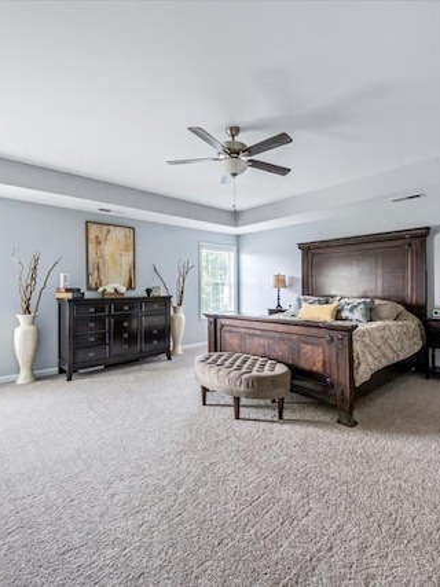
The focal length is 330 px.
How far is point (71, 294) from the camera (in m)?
4.633
